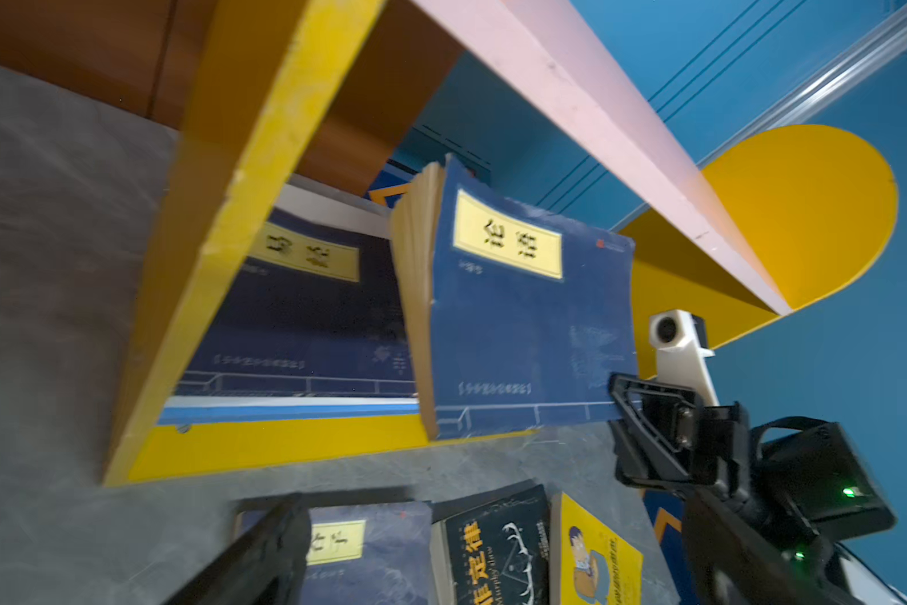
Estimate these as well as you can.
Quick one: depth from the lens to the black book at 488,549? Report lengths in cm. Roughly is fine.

47

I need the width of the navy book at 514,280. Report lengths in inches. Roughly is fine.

5

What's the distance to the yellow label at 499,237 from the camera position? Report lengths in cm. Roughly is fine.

22

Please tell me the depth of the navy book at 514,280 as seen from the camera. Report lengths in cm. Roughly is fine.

23

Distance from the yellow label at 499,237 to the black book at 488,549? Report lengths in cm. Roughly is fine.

40

